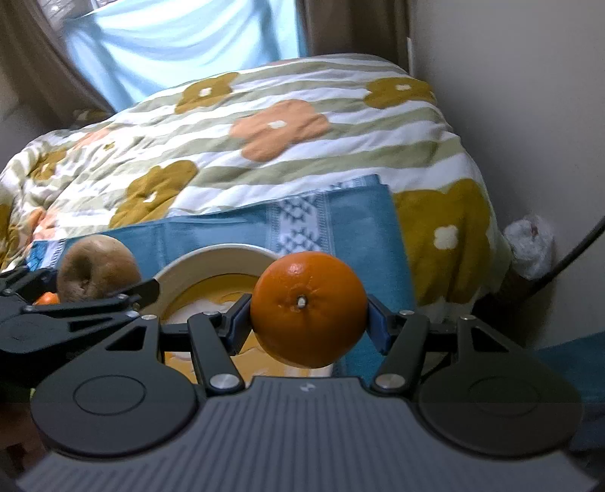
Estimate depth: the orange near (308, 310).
Approximately 0.110 m.
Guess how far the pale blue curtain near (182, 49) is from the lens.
Around 1.169 m.
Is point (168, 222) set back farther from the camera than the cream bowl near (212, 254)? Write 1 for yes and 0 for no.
1
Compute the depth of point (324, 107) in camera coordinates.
It's roughly 0.795 m from the lens.
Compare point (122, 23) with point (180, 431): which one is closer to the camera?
Point (180, 431) is nearer.
